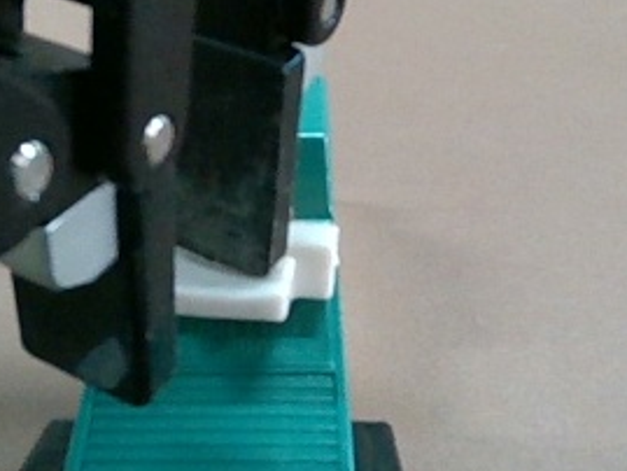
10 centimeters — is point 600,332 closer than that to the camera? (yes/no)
No.
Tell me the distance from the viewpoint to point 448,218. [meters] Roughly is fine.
Depth: 0.24 meters.
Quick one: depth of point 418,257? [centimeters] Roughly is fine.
Looks like 23 centimeters.
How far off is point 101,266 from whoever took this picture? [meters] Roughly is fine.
About 0.11 meters from the camera.
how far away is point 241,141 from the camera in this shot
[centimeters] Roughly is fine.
Its depth is about 13 centimeters.
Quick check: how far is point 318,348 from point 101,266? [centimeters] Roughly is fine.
I'd say 6 centimeters.
